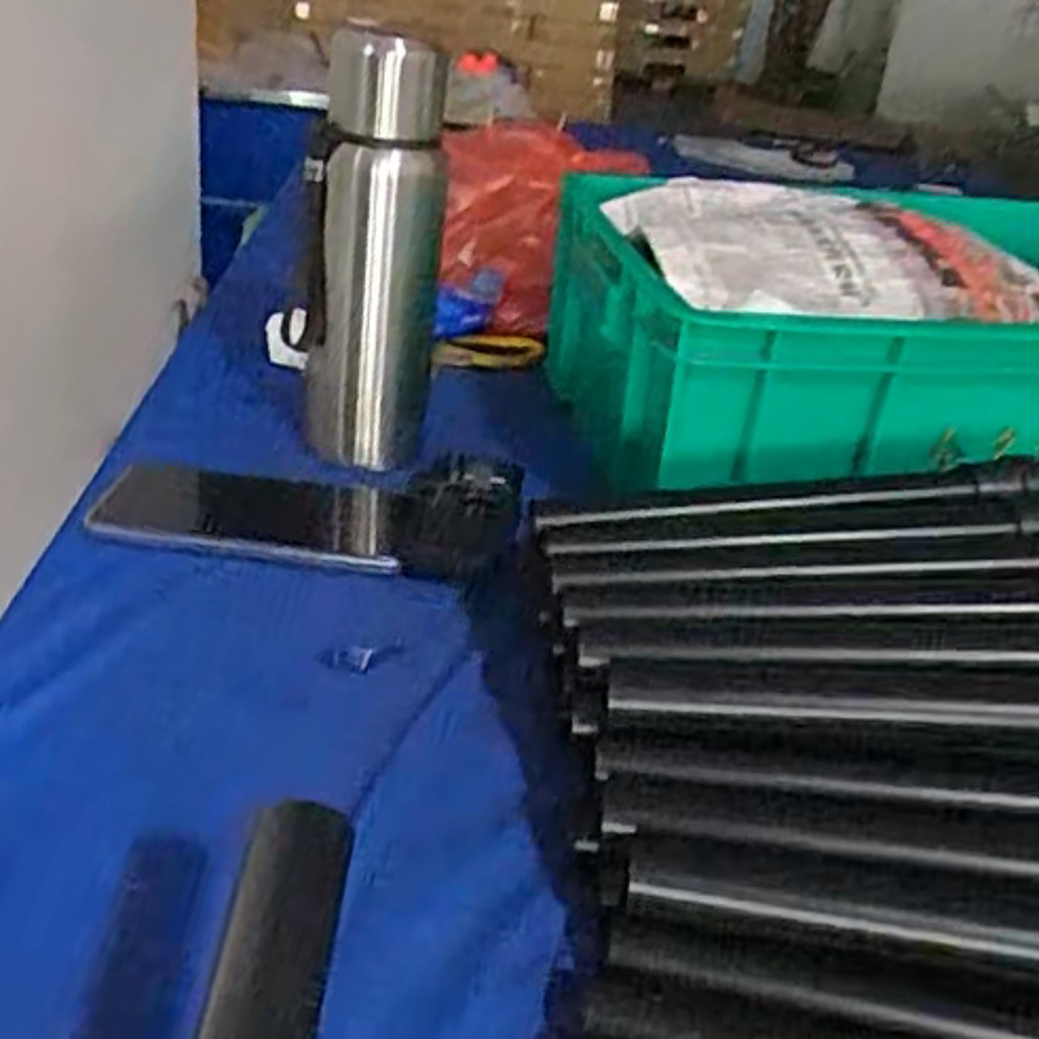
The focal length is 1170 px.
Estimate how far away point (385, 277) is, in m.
0.633
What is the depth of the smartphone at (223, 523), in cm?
62.6
